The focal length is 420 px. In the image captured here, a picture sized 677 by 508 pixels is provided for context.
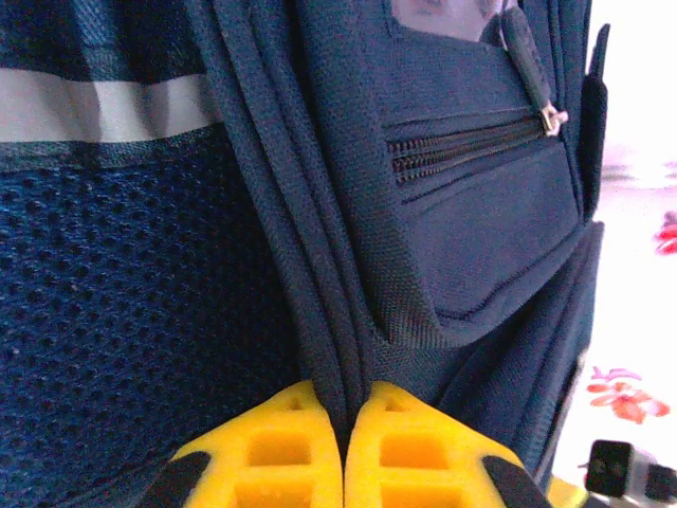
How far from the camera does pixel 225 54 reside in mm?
65

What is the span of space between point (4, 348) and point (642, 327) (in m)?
0.805

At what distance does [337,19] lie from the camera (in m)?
0.067

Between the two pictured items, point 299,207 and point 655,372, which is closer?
point 299,207

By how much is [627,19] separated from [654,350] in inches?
19.96

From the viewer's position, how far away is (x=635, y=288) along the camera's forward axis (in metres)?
0.673

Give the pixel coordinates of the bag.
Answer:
(476, 212)

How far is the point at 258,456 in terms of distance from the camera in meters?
0.071

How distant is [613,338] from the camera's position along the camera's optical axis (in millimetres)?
677

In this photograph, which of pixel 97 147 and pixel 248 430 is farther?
pixel 97 147

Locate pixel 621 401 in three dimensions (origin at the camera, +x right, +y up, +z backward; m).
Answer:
(0.451, -0.235, -0.655)

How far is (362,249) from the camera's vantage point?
80mm

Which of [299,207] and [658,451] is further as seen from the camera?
[658,451]

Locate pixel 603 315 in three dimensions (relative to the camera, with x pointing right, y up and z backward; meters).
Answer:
(0.444, -0.104, -0.690)

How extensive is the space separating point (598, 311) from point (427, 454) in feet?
2.485

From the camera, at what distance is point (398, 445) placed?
0.071 meters

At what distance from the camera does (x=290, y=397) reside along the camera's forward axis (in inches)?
3.26
